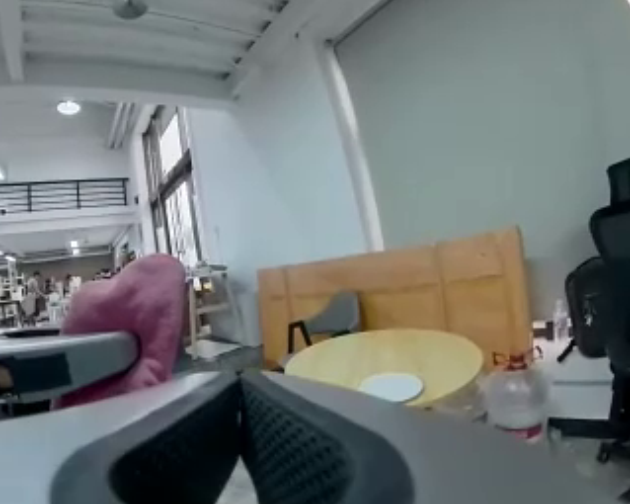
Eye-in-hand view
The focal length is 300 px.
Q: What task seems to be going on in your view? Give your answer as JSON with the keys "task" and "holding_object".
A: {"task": "unclear; the gripper is facing a table with a white disc on it", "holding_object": false}
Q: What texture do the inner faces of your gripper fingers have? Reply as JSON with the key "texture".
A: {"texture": "dimpled grid"}
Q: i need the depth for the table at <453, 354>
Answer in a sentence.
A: The depth is 0.86 m.
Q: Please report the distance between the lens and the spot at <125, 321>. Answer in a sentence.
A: I'd estimate 0.17 m.
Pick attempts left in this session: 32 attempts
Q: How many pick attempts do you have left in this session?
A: 32 attempts
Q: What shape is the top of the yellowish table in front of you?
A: Round
